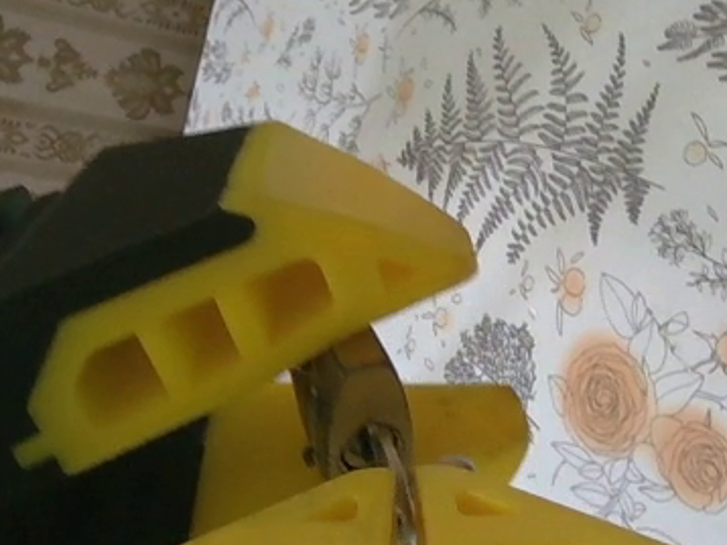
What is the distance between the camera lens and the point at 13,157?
709 millimetres

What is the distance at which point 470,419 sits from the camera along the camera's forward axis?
0.429 feet

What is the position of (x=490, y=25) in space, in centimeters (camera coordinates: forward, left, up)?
(34.9, -5.8, 11.2)

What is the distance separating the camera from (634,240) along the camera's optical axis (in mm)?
274

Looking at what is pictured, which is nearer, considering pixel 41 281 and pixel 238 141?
pixel 41 281

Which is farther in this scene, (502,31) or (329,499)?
(502,31)

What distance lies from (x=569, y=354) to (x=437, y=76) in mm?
157

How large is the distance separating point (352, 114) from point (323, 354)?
0.35 metres

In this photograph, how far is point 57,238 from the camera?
10.5 cm

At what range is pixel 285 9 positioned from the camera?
1.756 ft

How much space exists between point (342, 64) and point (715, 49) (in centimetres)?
25.2

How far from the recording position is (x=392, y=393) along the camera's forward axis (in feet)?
0.36

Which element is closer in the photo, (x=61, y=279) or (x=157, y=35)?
(x=61, y=279)

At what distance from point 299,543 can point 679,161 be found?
0.23m

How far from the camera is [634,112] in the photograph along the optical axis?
278 mm

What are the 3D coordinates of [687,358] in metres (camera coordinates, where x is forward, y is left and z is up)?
(0.254, -0.104, -0.028)

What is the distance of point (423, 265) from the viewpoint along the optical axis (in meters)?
0.11
